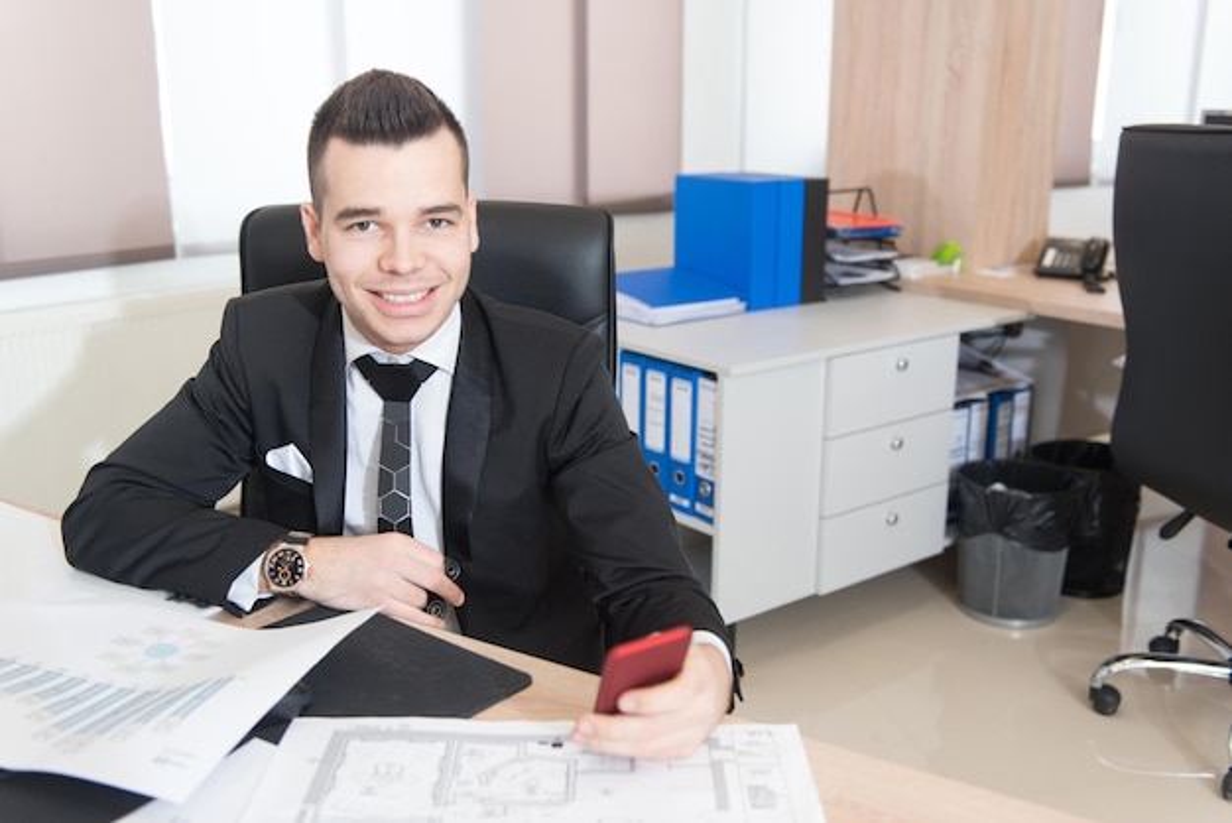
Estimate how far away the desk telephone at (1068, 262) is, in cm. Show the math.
Edge pixels: (1034, 274), (1112, 274)
True size across the view ≈ 20.1 cm
Size in pixels = 1112 − 1034 = 78 px
Focal length ≈ 1180 px
Distance from the camera = focal length × true size ÷ size in pixels = 1180 × 20.1 ÷ 78 = 304.1 cm
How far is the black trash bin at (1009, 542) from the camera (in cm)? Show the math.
Edge pixels: (1016, 459), (1016, 625)
True size across the view ≈ 39.2 cm
Size in pixels = 625 − 459 = 166 px
Distance from the camera = focal length × true size ÷ size in pixels = 1180 × 39.2 ÷ 166 = 278.7 cm
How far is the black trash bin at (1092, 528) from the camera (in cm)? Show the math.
Edge pixels: (1072, 438), (1114, 596)
True size across the view ≈ 40.4 cm
Size in pixels = √((1114 − 1072)² + (596 − 438)²) = 163 px
Distance from the camera = focal length × true size ÷ size in pixels = 1180 × 40.4 ÷ 163 = 292.5 cm
